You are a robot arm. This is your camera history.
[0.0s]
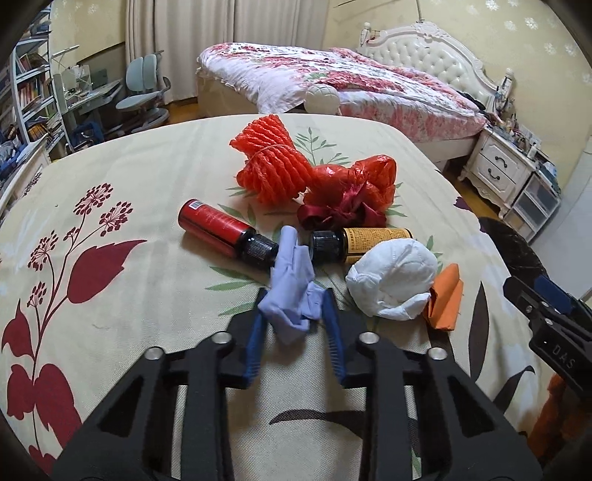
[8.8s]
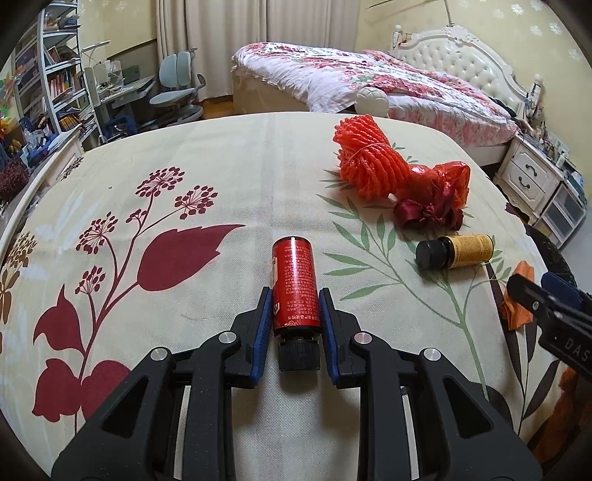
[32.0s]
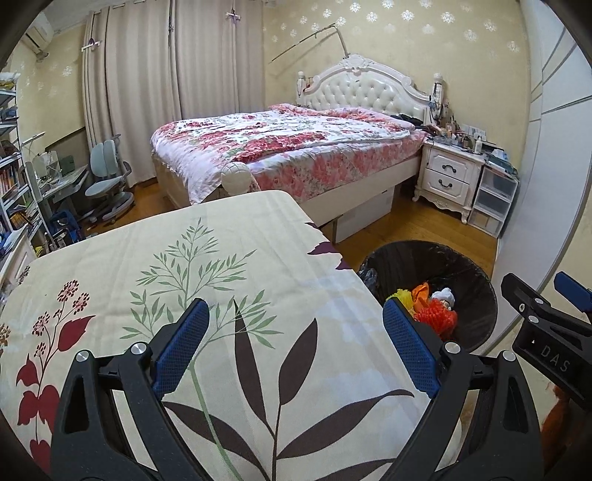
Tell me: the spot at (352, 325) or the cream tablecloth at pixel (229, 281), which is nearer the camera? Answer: That would be the spot at (352, 325).
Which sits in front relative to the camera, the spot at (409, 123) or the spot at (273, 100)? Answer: The spot at (409, 123), by the look of it.
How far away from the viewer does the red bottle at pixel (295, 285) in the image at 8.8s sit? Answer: The depth is 10.6 cm.
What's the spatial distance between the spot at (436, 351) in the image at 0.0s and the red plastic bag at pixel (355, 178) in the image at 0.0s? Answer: ~13.3 cm
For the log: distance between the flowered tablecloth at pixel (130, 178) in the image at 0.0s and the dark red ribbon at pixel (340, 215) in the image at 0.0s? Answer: About 22.5 cm, straight-line.
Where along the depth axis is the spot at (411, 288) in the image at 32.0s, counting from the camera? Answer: The camera is 43.7 cm from the spot at (411, 288) in the image at 32.0s.
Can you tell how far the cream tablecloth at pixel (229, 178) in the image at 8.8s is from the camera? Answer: Roughly 20.2 cm.
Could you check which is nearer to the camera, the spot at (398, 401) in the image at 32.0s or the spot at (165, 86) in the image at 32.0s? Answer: The spot at (398, 401) in the image at 32.0s is nearer the lens.
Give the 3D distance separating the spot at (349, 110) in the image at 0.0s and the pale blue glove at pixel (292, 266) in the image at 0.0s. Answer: The distance is about 63.4 cm.
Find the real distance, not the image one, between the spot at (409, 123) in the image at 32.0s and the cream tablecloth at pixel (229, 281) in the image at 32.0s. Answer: roughly 180.1 cm
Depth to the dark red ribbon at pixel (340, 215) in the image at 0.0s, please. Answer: 14.6 cm, roughly.
